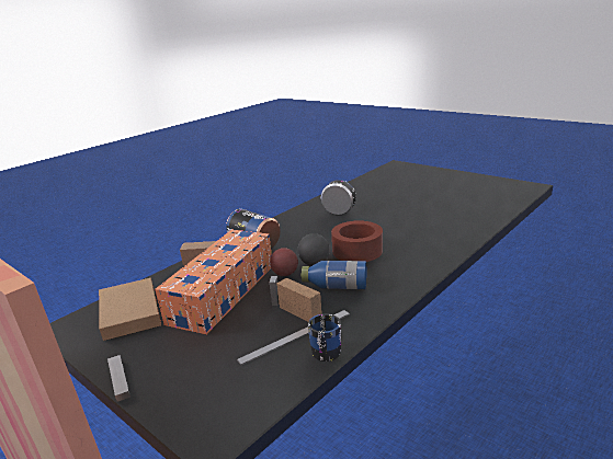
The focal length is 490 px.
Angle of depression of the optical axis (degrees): 24°
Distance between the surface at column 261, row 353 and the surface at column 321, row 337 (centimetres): 11.0 cm
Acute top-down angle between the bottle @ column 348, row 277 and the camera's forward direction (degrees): 78°
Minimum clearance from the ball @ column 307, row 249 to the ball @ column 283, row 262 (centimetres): 0.9 cm
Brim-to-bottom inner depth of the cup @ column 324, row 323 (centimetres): 5.2 cm
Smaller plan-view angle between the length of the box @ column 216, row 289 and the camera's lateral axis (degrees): 67°
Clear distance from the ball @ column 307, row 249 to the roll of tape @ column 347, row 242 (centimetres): 1.8 cm
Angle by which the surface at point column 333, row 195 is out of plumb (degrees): 0°
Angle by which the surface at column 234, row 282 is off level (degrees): 90°
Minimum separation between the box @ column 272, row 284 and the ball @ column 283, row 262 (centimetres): 6.5 cm
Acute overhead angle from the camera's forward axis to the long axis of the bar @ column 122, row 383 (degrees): 24°
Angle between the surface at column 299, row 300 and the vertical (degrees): 1°
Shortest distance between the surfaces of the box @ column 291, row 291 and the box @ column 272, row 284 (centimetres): 0.8 cm
